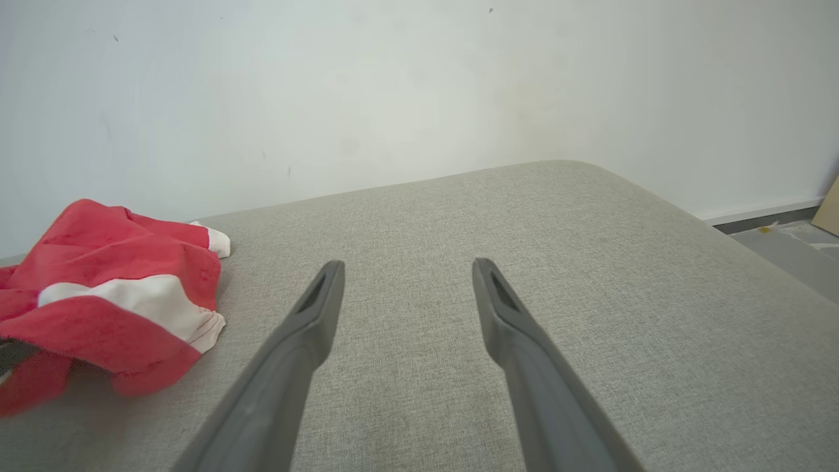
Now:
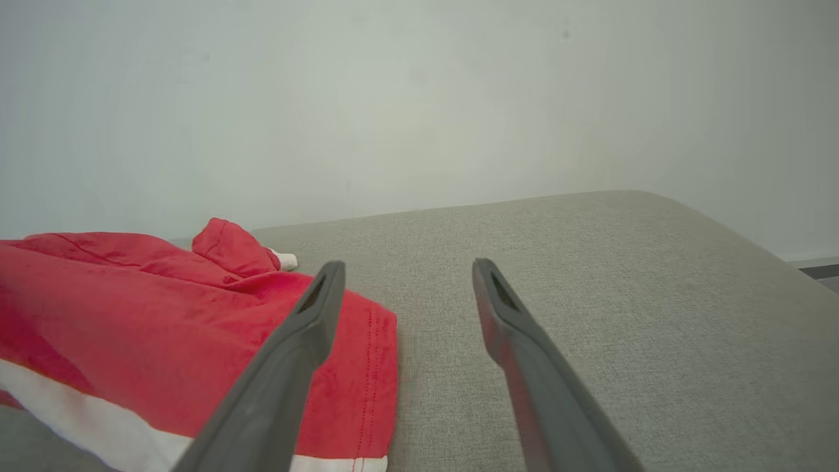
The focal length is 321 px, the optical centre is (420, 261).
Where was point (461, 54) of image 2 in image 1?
[388, 30]
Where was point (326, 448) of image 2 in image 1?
hidden
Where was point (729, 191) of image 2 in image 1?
[649, 158]
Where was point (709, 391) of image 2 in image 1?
[611, 327]
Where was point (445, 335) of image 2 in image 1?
[375, 303]
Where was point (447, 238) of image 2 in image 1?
[381, 214]
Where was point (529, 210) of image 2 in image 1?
[463, 182]
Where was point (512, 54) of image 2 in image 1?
[439, 30]
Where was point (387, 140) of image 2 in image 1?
[320, 121]
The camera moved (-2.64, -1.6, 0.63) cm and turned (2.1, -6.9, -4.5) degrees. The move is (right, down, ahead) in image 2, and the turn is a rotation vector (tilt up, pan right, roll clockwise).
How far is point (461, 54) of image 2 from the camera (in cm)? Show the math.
Match in image 1: (388, 30)
Lens distortion: small
With the camera's turn undone = (388, 30) rotated by (-2.1, 6.9, 4.5) degrees = (444, 47)
Shift in x = 444 - 461 = -17 px
Pixels from centre = 444 - 420 = 24 px
Depth = (focal length × move right - pixels from centre × move ahead) / shift = (321 × (-2.64) - 24 × 0.63) / (-17) = (-847.44 - 15.12) / (-17) = -862.56 / (-17) = 50.7 cm
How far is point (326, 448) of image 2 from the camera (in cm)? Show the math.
Match in image 1: hidden, so can't triangulate
Depth ≈ 16.4 cm
